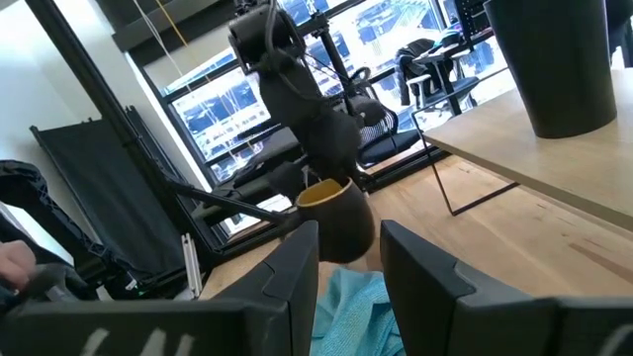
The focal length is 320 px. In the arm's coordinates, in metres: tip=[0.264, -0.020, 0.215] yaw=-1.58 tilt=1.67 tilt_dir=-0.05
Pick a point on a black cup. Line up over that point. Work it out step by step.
Black cup: at (550, 31)
Spot straight below the gripper: below the image
Error right in the image ≈ 0.185 m
Error up in the image ≈ 0.159 m
Image right, in the arm's axes = (cos(yaw), sin(yaw)) = (cos(-1.58), sin(-1.58)) = (-0.009, -1.000)
Image up, in the arm's axes = (-sin(yaw), cos(yaw)) = (1.000, -0.009)
Move = error right * image right + error up * image up = 0.185 * (-0.009, -1.000) + 0.159 * (1.000, -0.009) = (0.157, -0.186) m
Goal = tip + move = (0.264, -0.020) + (0.157, -0.186) = (0.421, -0.206) m
Distance to move = sqrt(0.157^2 + (-0.186)^2) = 0.243 m
Lined up before the move (within 0.02 m)? 0.243 >= 0.02, so no
